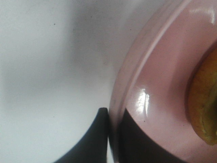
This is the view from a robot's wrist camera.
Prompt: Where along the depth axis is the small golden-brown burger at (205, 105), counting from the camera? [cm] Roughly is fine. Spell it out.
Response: thirteen centimetres

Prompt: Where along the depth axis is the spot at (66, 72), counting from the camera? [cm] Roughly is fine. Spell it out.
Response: fifteen centimetres

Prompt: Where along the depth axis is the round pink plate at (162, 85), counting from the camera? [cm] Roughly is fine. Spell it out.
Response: fourteen centimetres

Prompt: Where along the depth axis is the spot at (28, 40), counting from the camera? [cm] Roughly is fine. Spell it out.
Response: twelve centimetres

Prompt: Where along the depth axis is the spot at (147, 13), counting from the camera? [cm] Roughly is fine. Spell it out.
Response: fifteen centimetres

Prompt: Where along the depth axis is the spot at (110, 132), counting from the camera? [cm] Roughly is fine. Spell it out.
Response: ten centimetres

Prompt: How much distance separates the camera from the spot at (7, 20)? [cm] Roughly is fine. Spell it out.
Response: eleven centimetres

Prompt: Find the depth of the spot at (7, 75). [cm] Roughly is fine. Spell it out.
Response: thirteen centimetres

